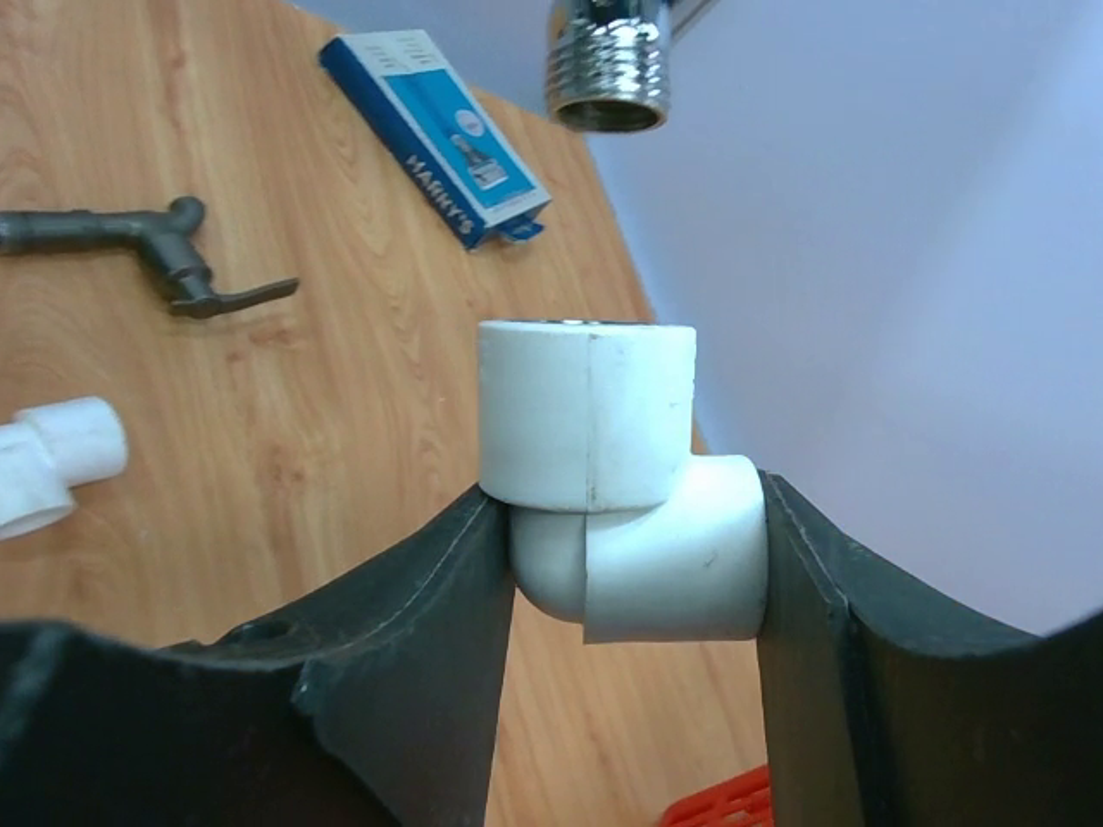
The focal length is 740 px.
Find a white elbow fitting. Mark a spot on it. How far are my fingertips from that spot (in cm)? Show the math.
Where the fingertips would meet: pixel (600, 499), depth ~ 14.9 cm
White elbow fitting: pixel (56, 448), depth ~ 30.5 cm
Ahead = object depth - fingertip depth = 30.5 - 14.9 = 15.6 cm
Right of the fingertips ~ -23.3 cm
Down from the fingertips ~ -0.2 cm
Total distance = sqrt(ahead**2 + right**2 + down**2) = sqrt(15.6**2 + (-23.3)**2 + (-0.2)**2) = 28.0 cm
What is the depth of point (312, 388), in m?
0.449
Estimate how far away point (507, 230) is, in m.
0.636
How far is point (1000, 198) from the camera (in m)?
0.614
